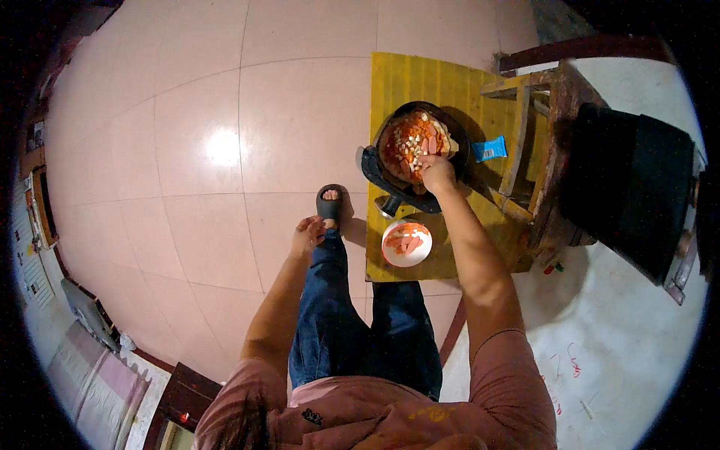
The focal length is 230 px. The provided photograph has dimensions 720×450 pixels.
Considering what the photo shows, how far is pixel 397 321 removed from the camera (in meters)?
0.60

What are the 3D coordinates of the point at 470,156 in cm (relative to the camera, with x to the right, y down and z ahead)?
(28.3, -17.9, 54.0)

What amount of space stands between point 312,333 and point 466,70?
773 millimetres

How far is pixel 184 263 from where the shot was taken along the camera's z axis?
3.484 feet

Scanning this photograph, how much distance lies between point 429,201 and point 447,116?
21.5 centimetres

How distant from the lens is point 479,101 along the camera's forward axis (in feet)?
1.60

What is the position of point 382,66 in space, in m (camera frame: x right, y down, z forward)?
(0.048, -0.371, 0.450)

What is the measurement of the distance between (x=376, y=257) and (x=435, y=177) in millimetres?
323

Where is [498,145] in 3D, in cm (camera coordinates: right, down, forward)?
(37.0, -21.4, 52.2)

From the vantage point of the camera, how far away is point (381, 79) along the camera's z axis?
1.523 ft

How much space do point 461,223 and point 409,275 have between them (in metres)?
0.40

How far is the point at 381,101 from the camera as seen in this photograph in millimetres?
487

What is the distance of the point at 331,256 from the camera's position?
75.6 cm

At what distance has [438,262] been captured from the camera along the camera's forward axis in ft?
2.37

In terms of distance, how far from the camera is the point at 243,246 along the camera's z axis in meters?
1.05

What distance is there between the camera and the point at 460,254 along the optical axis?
1.150 ft
